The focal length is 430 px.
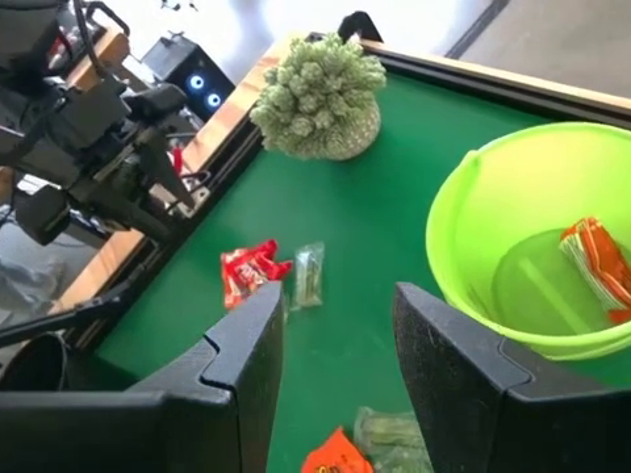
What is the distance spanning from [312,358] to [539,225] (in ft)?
0.798

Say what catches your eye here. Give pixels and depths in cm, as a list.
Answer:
- orange candy [601, 268]: 31.2 cm

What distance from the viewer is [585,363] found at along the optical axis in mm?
313

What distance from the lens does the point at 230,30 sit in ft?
9.729

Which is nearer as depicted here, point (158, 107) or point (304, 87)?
point (158, 107)

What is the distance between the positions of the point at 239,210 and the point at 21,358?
33.4 centimetres

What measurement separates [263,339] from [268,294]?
0.020m

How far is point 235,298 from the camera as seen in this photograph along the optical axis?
1.651 ft

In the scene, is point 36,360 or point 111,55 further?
point 111,55

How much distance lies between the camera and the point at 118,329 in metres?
0.632

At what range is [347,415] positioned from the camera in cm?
38.7

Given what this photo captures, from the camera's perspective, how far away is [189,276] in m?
0.599

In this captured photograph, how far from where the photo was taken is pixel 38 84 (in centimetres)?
34.1

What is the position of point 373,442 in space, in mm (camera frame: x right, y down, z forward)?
(49, 172, 360)

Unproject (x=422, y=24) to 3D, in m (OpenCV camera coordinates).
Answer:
(0.482, -0.955, 1.918)

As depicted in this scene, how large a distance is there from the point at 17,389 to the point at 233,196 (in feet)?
1.224

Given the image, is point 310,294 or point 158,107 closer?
point 158,107

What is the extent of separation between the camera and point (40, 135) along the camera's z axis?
0.346 m
